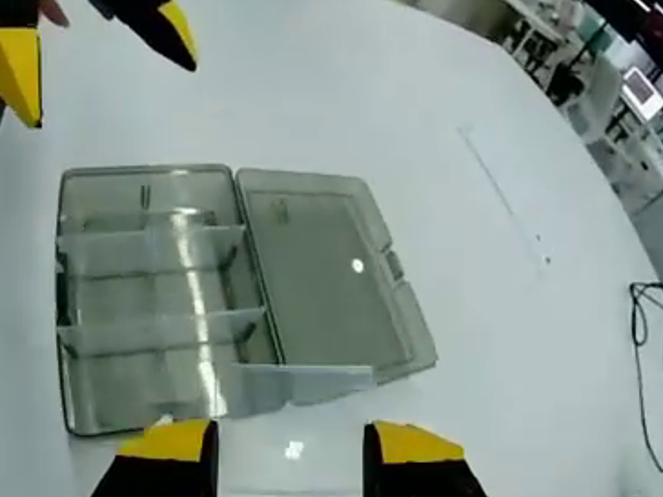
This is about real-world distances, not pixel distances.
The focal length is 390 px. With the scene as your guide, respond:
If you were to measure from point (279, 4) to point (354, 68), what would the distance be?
0.19 meters

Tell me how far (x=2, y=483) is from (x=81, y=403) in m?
0.08

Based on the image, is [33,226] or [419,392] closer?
[33,226]

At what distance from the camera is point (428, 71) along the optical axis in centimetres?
61.0

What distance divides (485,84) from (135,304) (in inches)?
30.34

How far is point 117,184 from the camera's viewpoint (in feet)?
0.73

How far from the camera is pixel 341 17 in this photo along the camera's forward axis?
0.60 metres

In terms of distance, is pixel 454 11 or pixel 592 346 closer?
pixel 592 346

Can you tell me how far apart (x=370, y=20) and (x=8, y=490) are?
0.82 m

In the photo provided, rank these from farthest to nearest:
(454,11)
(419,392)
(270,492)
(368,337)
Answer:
1. (454,11)
2. (419,392)
3. (368,337)
4. (270,492)

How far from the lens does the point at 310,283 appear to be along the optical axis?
25.7 cm

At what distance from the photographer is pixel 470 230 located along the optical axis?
408mm

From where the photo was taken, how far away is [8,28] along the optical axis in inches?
3.92

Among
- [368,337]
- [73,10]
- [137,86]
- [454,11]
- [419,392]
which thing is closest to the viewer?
[368,337]

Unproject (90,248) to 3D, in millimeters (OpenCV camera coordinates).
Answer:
(-153, 0, 212)

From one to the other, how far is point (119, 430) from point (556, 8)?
453.5 cm

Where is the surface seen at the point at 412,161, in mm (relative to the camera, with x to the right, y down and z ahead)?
(94, -100, 429)

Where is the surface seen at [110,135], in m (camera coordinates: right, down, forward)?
(-0.186, -0.098, 0.279)

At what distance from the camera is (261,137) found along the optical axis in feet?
1.14

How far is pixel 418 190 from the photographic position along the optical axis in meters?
0.40

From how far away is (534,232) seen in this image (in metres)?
0.48

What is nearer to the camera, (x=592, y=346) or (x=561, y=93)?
(x=592, y=346)

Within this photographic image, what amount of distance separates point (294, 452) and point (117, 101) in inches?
13.06
